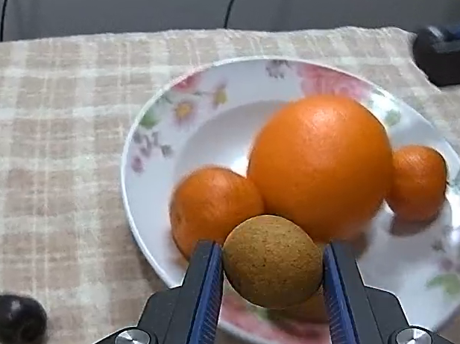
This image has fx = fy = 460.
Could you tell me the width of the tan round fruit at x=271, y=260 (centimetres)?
2.4
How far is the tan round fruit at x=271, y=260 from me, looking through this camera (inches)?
4.4
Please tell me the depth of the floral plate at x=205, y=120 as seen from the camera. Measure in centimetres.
24.2
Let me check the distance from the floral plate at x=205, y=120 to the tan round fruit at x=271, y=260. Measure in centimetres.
14.1
